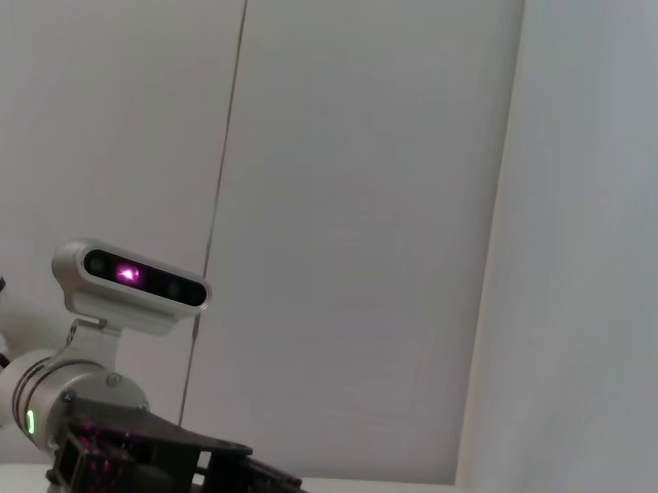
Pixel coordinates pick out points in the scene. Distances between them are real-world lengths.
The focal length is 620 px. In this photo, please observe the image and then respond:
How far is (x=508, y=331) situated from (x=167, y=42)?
52.5 centimetres

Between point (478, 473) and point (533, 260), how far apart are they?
0.907 feet

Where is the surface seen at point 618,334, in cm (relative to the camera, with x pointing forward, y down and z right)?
(60.8, 8.4, 27.3)

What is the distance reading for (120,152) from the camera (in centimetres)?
69.6

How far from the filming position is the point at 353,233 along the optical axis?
78.0cm

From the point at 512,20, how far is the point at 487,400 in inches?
19.31

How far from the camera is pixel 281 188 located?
0.75m

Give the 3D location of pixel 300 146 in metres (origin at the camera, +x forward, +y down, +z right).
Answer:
(0.754, -0.123, -0.043)

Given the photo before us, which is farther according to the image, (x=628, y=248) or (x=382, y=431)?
(x=382, y=431)

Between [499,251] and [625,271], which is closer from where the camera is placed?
[625,271]

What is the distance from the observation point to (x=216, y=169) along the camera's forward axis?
2.384 ft

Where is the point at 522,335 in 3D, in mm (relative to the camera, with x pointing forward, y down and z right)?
(742, 104, 222)

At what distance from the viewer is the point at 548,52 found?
0.77 m

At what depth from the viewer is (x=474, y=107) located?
0.82m

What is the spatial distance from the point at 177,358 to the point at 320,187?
26.5 cm

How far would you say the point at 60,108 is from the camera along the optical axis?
0.68 meters

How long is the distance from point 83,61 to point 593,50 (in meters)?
0.56

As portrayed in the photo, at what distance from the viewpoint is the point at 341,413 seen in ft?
2.59

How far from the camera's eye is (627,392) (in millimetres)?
585

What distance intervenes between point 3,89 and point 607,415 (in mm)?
695
